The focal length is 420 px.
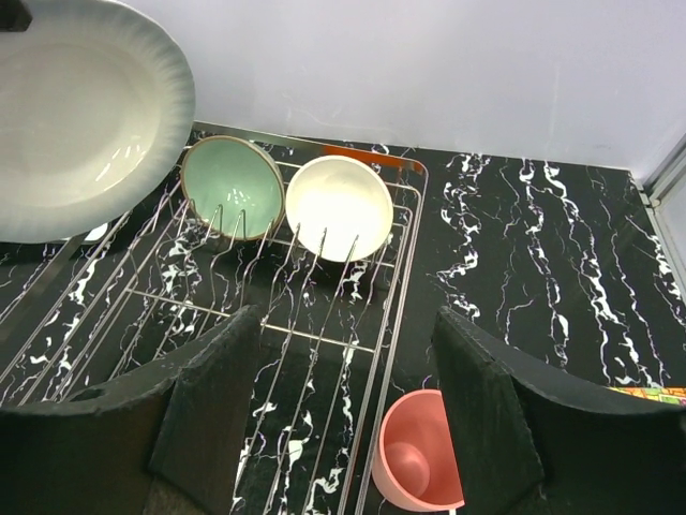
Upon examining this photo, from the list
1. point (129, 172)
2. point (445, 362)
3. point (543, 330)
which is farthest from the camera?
point (543, 330)

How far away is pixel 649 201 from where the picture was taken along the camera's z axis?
2.018 feet

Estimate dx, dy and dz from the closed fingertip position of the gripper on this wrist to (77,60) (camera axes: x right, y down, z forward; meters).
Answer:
(-0.185, -0.159, 0.138)

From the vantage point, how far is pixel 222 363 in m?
0.108

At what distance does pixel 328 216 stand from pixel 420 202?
0.162 metres

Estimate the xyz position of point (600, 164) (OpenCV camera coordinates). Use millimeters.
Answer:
(383, -147, 628)

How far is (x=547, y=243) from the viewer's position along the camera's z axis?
539mm

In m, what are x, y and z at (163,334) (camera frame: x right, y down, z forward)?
(-0.198, 0.078, 0.450)

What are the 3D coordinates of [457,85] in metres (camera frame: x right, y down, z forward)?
(0.147, -0.235, 0.557)

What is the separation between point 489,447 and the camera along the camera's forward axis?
0.294ft

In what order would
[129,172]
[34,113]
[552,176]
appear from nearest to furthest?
[34,113]
[129,172]
[552,176]

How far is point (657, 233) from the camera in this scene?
556 mm

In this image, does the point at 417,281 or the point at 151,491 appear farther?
the point at 417,281

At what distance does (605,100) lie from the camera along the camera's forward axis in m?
0.548

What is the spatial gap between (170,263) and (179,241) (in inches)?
1.33

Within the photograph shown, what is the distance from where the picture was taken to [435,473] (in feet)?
1.198

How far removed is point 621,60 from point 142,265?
0.630 metres

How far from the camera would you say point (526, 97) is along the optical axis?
0.558 meters

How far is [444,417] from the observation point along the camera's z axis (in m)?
0.323

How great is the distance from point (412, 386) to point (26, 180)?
0.375m

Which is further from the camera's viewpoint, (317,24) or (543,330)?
(317,24)

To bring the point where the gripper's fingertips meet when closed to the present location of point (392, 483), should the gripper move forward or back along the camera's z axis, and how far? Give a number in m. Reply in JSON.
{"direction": "forward", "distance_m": 0.140}

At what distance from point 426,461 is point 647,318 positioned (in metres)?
0.313

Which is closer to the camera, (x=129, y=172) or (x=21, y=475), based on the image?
(x=21, y=475)

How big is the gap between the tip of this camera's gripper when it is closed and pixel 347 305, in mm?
329

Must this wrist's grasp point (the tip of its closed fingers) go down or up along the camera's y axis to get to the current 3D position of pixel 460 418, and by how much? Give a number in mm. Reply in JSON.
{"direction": "down", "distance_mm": 23}

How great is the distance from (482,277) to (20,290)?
1.771ft
